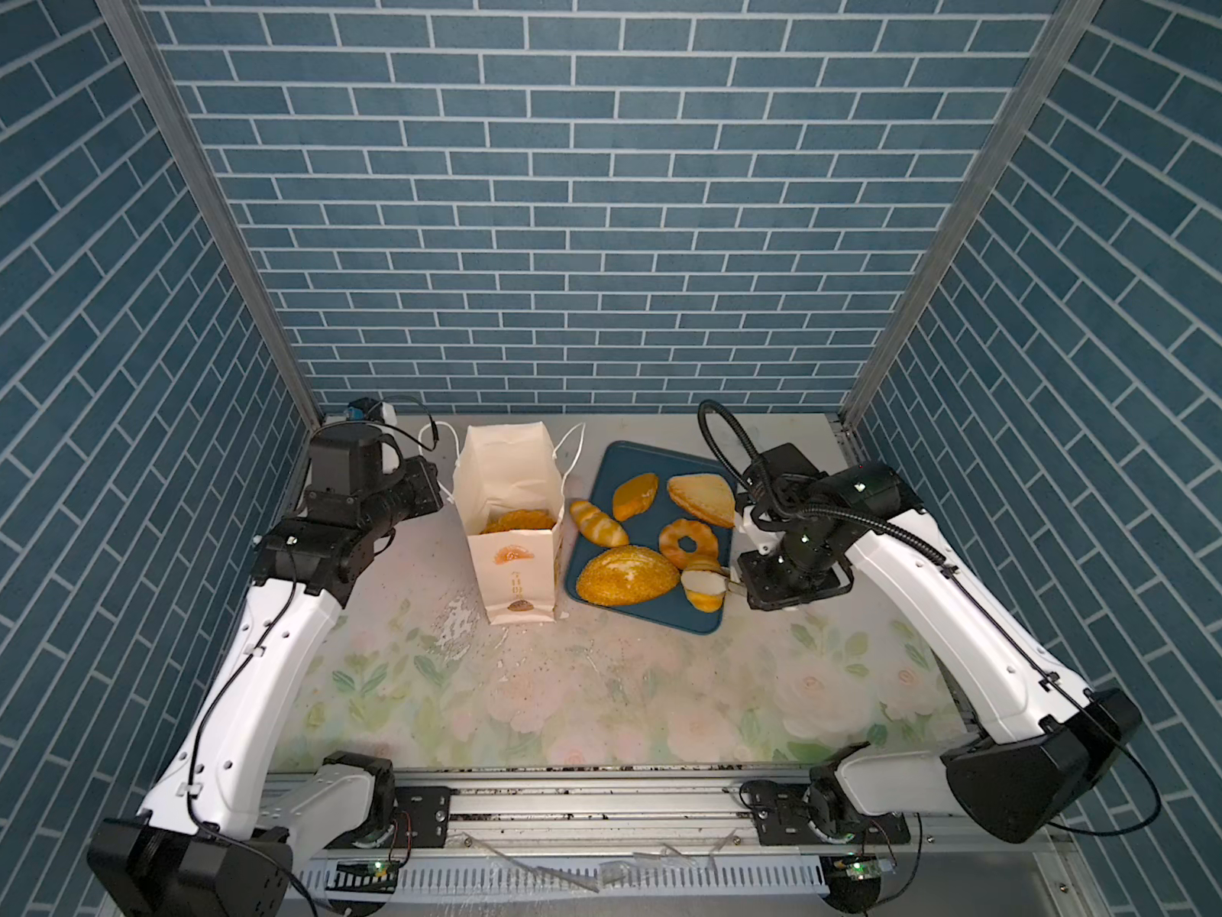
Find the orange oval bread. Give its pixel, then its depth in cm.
(635, 495), 104.5 cm
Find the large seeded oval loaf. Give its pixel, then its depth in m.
(618, 576), 0.930 m
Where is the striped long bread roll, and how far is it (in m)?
(594, 522), 1.018 m
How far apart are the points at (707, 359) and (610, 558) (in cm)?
48.9
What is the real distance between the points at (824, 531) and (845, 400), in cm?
87.7
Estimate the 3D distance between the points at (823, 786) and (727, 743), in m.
0.168
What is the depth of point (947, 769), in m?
0.463
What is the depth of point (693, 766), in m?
0.818
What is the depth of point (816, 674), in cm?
88.5
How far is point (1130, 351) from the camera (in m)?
0.658
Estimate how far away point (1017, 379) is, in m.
0.828
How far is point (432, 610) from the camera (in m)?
0.951
